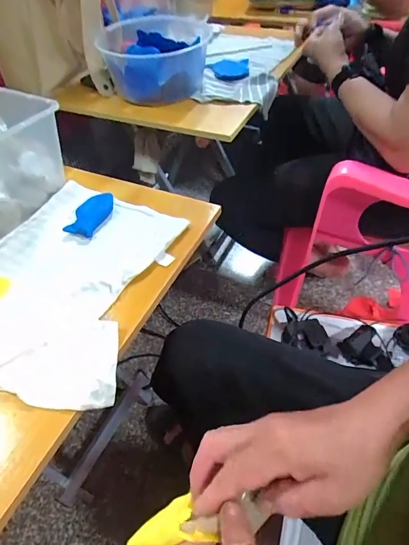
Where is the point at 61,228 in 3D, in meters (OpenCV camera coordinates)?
(-0.217, -0.067, 0.559)

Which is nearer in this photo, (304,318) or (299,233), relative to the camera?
(304,318)

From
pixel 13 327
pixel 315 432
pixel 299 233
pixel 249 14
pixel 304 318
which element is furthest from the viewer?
pixel 249 14

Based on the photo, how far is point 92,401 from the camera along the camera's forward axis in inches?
15.35

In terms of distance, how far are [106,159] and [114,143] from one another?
2.46 inches

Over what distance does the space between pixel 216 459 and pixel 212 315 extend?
800 mm

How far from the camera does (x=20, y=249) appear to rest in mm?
540

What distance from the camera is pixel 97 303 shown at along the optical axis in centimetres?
46.0

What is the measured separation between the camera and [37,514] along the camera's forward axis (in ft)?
2.46

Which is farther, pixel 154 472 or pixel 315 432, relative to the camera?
pixel 154 472

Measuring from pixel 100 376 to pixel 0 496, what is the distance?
5.38 inches

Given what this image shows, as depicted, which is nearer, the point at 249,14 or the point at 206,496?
the point at 206,496

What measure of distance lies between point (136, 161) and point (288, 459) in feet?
2.78

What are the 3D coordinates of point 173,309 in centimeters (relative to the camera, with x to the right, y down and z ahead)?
(-9.0, 10.8, 106.5)

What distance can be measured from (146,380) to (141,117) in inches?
23.76

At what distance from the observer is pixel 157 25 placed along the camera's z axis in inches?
34.69

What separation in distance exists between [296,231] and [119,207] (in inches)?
17.68

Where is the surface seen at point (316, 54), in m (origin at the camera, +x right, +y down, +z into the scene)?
(0.225, -0.438, 0.740)

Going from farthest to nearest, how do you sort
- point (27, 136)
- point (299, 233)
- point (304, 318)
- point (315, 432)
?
point (299, 233)
point (304, 318)
point (27, 136)
point (315, 432)

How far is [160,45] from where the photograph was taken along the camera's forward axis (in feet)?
2.54

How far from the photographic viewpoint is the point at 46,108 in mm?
534

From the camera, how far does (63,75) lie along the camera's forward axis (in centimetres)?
81.8

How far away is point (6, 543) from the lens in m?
0.73
